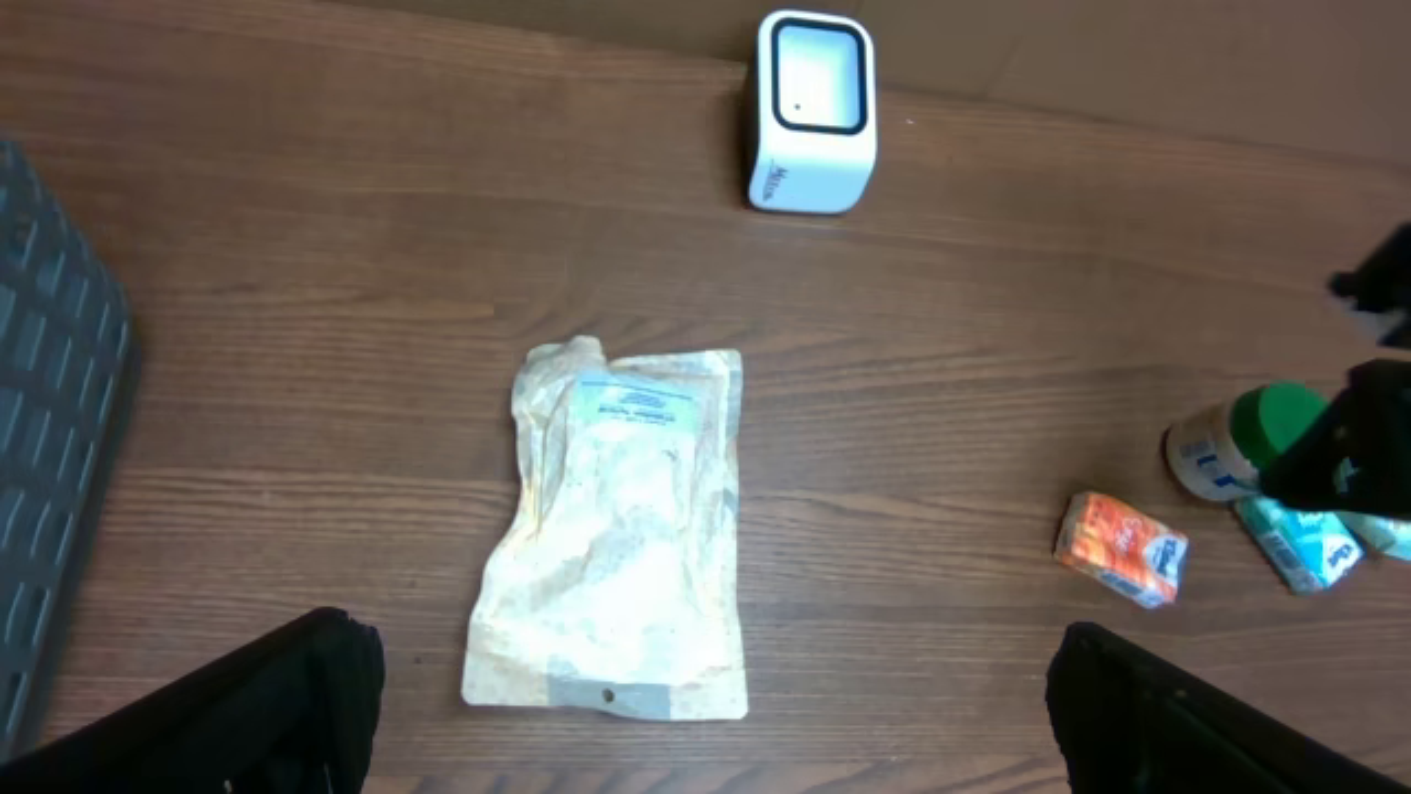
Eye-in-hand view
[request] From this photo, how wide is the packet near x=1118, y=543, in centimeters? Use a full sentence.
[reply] The breadth of the packet near x=1118, y=543 is about 5.4 centimeters.
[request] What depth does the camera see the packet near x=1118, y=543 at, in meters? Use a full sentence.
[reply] In camera coordinates, the packet near x=1118, y=543 has a depth of 0.480 meters.
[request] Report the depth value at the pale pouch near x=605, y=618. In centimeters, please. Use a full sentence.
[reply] The pale pouch near x=605, y=618 appears at a camera distance of 39.7 centimeters.
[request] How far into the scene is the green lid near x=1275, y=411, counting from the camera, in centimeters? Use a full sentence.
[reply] The green lid near x=1275, y=411 is at a depth of 47.8 centimeters.
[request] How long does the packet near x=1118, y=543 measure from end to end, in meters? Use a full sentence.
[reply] A ruler laid along the packet near x=1118, y=543 would read about 0.083 meters.
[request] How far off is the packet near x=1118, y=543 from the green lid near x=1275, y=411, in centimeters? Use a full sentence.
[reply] Between the green lid near x=1275, y=411 and the packet near x=1118, y=543, the distance is 13.8 centimeters.
